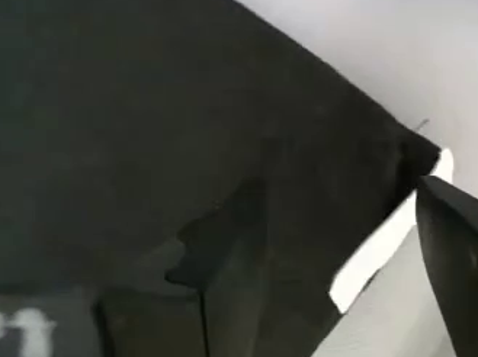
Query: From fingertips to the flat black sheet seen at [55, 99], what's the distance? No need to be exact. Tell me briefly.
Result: The separation between the fingertips and the flat black sheet seen at [55, 99] measures 9 centimeters.
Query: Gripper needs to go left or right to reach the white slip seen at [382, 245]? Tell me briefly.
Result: Relative to the gripper, the white slip seen at [382, 245] is on the right.
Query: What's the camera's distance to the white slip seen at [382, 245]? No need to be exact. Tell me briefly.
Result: The distance between the lens and the white slip seen at [382, 245] is 13 centimeters.
